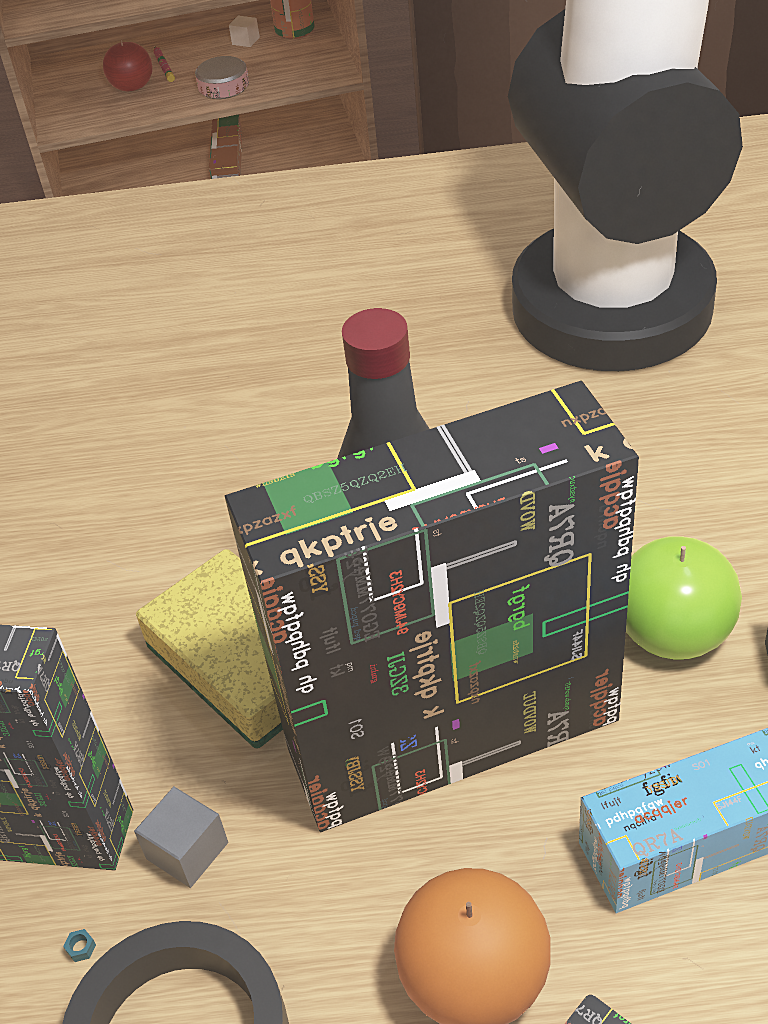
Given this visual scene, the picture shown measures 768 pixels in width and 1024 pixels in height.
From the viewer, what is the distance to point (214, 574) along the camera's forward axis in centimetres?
77.5

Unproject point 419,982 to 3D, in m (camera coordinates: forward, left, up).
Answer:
(0.582, -0.016, -0.206)

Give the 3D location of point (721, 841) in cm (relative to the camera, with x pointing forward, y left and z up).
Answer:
(63.1, -16.0, -15.6)

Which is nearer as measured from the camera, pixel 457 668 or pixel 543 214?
pixel 457 668

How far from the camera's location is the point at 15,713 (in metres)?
0.584

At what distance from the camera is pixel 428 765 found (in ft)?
2.239

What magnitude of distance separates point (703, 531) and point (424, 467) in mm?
291

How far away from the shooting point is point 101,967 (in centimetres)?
62.4

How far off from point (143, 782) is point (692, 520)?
0.362m

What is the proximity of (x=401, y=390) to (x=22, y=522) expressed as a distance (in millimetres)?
353

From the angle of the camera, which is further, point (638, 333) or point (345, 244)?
point (345, 244)

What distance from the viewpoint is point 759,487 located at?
2.721 ft

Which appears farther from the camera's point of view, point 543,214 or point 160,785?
point 543,214

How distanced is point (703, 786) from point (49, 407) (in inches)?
21.04

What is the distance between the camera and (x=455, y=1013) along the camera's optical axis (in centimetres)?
57.8

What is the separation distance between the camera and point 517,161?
1102 mm

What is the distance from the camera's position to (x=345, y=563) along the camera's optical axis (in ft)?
1.815
